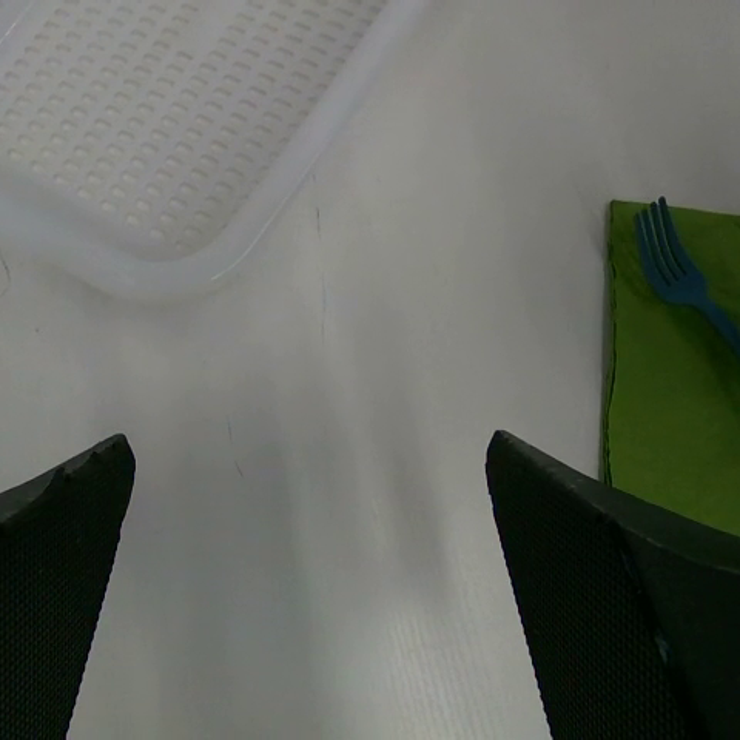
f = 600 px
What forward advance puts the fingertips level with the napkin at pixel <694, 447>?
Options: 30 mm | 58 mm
58 mm
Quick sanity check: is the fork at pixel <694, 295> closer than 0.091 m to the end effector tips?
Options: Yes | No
No
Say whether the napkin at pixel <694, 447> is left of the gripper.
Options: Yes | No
No
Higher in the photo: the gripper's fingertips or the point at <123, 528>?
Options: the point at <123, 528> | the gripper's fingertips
the gripper's fingertips
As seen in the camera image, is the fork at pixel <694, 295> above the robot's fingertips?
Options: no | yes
yes
